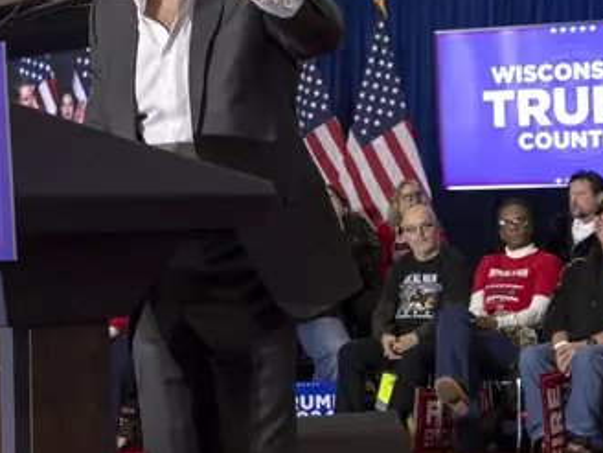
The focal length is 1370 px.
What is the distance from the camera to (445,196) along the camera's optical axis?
355 inches

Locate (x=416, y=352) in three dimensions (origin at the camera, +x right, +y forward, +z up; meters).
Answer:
(0.51, 6.17, -0.56)

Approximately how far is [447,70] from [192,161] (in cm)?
655

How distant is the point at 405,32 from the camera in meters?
9.20

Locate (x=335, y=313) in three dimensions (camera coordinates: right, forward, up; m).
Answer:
(0.17, 6.85, -0.44)

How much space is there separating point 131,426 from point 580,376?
2174 millimetres

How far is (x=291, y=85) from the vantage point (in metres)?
2.04

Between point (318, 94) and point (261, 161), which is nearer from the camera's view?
point (261, 161)

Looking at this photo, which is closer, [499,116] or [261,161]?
[261,161]

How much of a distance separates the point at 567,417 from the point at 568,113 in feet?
8.57

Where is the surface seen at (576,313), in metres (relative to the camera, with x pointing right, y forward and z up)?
(1.16, 5.83, -0.37)

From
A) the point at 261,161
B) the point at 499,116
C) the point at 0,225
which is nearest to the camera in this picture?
the point at 0,225

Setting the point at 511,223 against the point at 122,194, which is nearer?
the point at 122,194

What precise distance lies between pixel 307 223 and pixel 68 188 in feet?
1.60

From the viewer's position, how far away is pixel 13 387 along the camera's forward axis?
1.75 meters

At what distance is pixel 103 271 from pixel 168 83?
0.33 metres

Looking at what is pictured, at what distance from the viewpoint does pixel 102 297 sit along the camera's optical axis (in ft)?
5.99

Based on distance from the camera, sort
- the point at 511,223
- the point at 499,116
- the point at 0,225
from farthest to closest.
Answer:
the point at 499,116
the point at 511,223
the point at 0,225

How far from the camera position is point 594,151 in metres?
7.66

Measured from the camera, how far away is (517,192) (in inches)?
338

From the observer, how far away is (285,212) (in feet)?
6.49

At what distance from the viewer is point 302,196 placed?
2.00 m

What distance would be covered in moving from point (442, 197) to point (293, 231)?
23.3ft
